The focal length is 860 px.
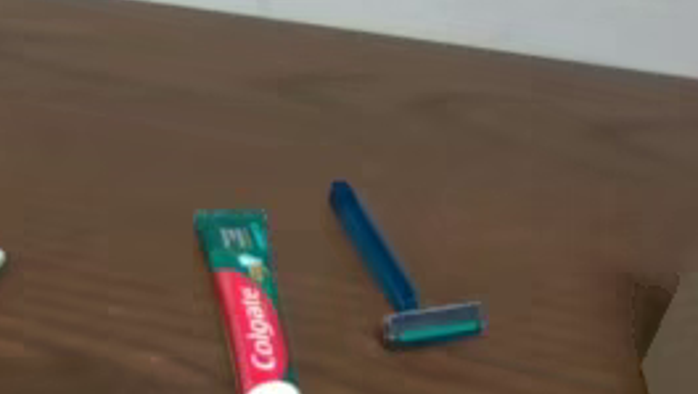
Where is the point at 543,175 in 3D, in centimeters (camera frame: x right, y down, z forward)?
(10.7, -1.2, 48.9)

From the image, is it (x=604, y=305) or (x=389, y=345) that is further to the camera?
(x=604, y=305)

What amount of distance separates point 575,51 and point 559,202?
19.4cm

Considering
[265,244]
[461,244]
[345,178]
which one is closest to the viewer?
[265,244]

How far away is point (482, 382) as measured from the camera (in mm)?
350

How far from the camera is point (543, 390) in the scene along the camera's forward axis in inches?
13.83

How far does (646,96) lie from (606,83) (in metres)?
0.03

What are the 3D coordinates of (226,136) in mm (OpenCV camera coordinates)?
(-70, -34, 476)

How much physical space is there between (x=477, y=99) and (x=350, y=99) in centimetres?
8.5

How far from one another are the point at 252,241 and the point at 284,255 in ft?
0.07

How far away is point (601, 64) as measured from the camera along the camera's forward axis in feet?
2.06

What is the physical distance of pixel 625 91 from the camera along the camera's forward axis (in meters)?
0.60

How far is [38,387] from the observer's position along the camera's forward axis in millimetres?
311

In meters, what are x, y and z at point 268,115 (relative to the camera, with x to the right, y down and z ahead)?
(-0.048, -0.049, 0.502)

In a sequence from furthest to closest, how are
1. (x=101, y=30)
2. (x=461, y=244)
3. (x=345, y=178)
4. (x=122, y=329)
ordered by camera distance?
(x=101, y=30) > (x=345, y=178) > (x=461, y=244) > (x=122, y=329)

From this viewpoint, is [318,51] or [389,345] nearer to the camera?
[389,345]

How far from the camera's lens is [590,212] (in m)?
0.47

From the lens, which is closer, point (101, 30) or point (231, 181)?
point (231, 181)

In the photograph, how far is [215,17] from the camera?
1.994ft

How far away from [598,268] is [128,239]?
22.4cm

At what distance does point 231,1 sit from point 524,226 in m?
0.28

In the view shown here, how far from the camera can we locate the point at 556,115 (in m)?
0.55

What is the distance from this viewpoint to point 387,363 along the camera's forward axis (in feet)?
1.15
